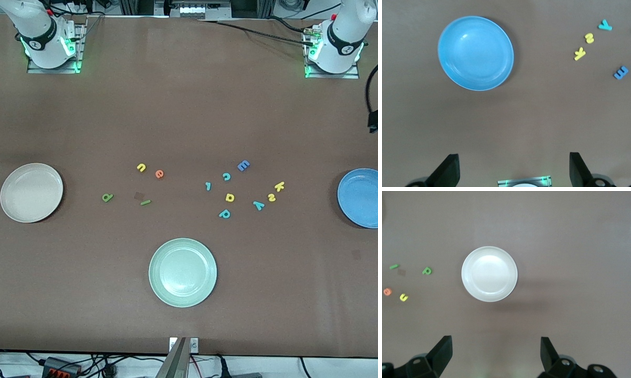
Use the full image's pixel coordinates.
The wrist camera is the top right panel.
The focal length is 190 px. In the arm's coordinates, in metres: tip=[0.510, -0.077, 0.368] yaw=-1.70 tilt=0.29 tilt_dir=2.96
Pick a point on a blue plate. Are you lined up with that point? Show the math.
Blue plate: at (476, 53)
Going straight down, the gripper lands at: (524, 58)
Error right in the image ≈ -0.130 m
Error up in the image ≈ 0.018 m
Image right, in the arm's axes = (cos(yaw), sin(yaw)) = (cos(-1.70), sin(-1.70)) = (-0.129, -0.992)
Image up, in the arm's axes = (-sin(yaw), cos(yaw)) = (0.992, -0.129)
Move = error right * image right + error up * image up = -0.130 * (-0.129, -0.992) + 0.018 * (0.992, -0.129) = (0.035, 0.127) m
New position = tip + move = (0.510, -0.077) + (0.035, 0.127) = (0.545, 0.050) m
Distance to move = sqrt(0.035^2 + 0.127^2) = 0.132 m
Lined up (within 0.02 m)? 0.132 >= 0.02, so no
